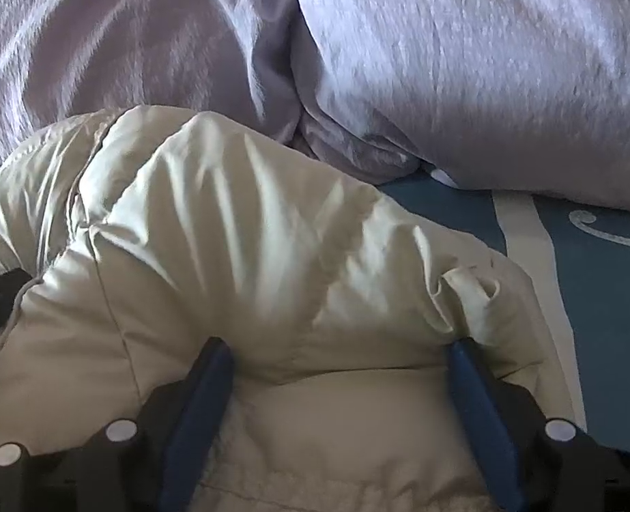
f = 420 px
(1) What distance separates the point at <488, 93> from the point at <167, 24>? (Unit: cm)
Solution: 20.3 cm
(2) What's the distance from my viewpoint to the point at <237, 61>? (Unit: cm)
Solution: 24.6 cm
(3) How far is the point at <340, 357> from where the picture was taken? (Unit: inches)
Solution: 4.2 in
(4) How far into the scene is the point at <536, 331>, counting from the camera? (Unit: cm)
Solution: 10.2 cm
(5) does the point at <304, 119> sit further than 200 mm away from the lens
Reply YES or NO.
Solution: YES
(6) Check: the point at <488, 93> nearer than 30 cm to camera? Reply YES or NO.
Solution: YES
